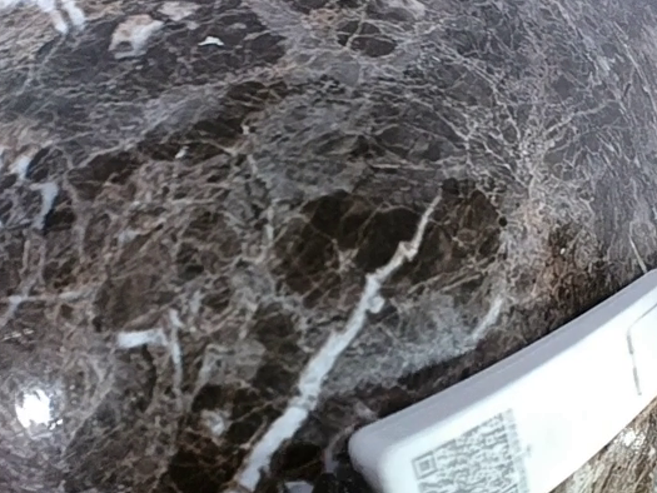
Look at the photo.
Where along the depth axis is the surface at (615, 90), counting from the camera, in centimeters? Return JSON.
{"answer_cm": 16.6}

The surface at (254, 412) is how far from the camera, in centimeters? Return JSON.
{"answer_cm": 9.3}

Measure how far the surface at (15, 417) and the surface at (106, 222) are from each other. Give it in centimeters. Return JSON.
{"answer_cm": 5.2}

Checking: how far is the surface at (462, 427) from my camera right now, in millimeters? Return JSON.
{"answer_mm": 84}

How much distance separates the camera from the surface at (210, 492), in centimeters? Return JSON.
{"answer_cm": 8.6}

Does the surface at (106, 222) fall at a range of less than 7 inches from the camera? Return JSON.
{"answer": true}

